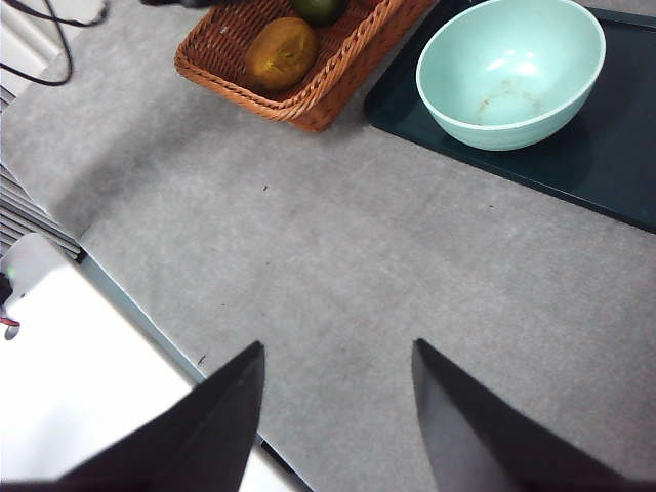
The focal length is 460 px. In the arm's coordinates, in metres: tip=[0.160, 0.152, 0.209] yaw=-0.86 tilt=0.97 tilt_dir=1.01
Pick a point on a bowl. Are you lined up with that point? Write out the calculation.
Bowl: pixel (508, 71)
Spot straight below the gripper: (461, 448)
Error right in the image: about 0.077 m
Error up in the image: about 0.267 m
Image right, in the arm's axes = (cos(yaw), sin(yaw)) = (cos(-0.86), sin(-0.86)) = (0.652, -0.758)
Image up, in the arm's axes = (-sin(yaw), cos(yaw)) = (0.758, 0.652)
Move = error right * image right + error up * image up = 0.077 * (0.652, -0.758) + 0.267 * (0.758, 0.652) = (0.253, 0.116) m
Goal = tip + move = (0.160, 0.152) + (0.253, 0.116) = (0.413, 0.268) m
Length of the move = sqrt(0.253^2 + 0.116^2) = 0.278 m
Lined up (within 0.02 m)? 0.278 >= 0.02, so no
